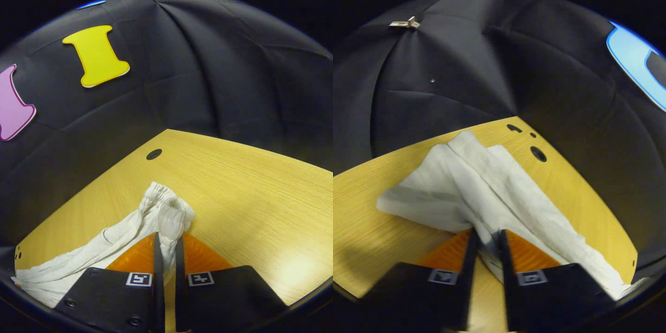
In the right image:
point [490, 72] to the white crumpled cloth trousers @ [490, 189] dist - 41.1 cm
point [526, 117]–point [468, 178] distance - 39.3 cm
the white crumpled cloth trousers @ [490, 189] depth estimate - 16.7 cm
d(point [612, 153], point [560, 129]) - 18.2 cm
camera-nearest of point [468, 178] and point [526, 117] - Point [468, 178]
